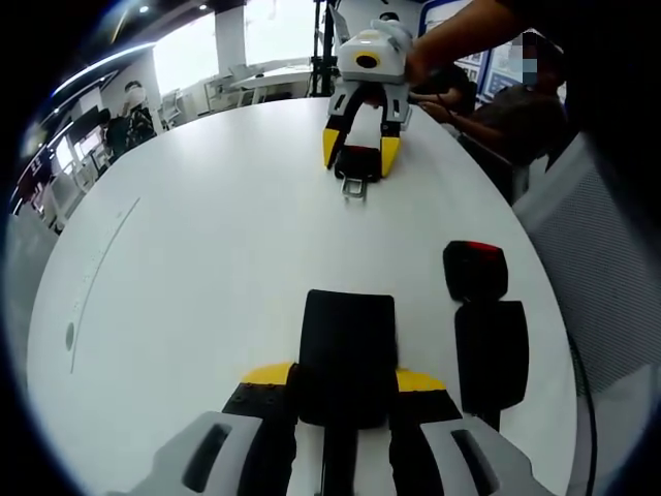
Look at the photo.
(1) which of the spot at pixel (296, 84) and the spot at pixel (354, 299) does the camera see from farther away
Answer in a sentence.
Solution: Of the pair the spot at pixel (296, 84) and the spot at pixel (354, 299), the one farther out is the spot at pixel (296, 84).
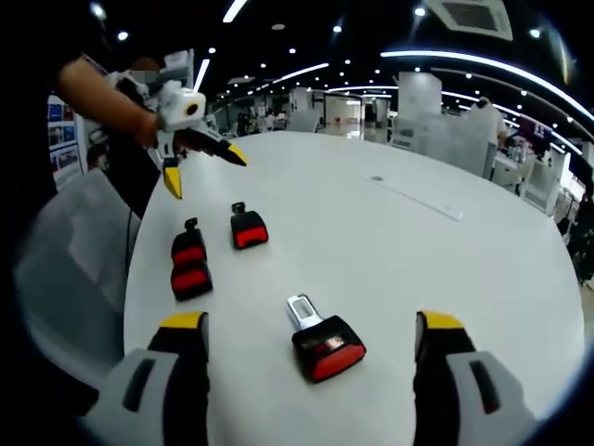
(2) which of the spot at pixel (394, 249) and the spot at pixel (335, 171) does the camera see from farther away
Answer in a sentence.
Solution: Of the pair the spot at pixel (394, 249) and the spot at pixel (335, 171), the one farther out is the spot at pixel (335, 171).
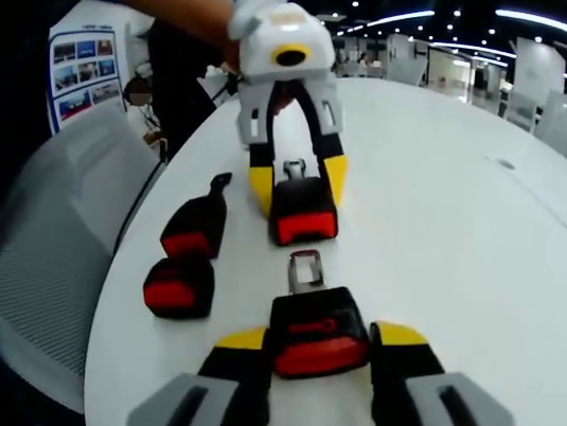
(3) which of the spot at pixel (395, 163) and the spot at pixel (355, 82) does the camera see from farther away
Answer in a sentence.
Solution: Of the pair the spot at pixel (395, 163) and the spot at pixel (355, 82), the one farther out is the spot at pixel (355, 82).
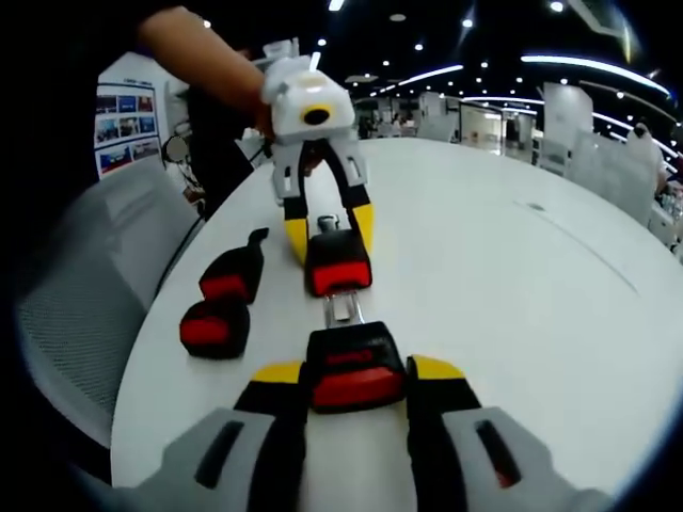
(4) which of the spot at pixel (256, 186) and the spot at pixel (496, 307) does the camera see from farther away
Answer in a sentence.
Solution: Of the pair the spot at pixel (256, 186) and the spot at pixel (496, 307), the one farther out is the spot at pixel (256, 186).
